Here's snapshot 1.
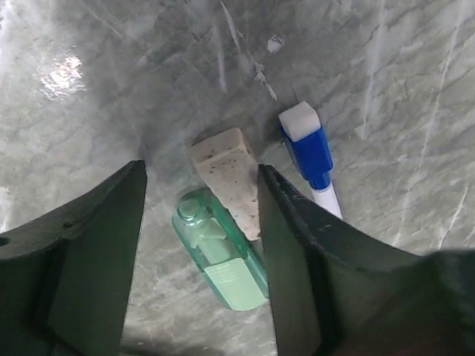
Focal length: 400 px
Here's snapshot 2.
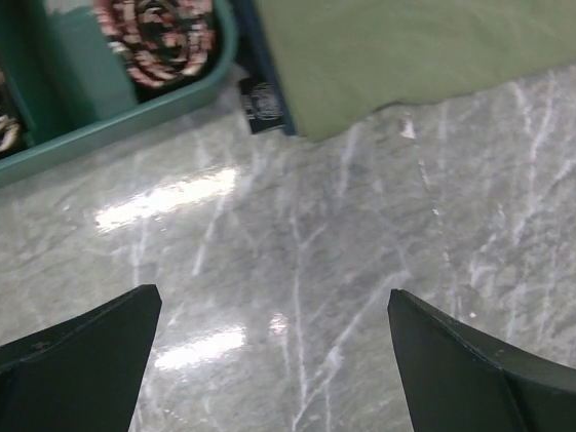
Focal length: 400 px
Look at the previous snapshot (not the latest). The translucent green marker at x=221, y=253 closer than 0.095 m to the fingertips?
yes
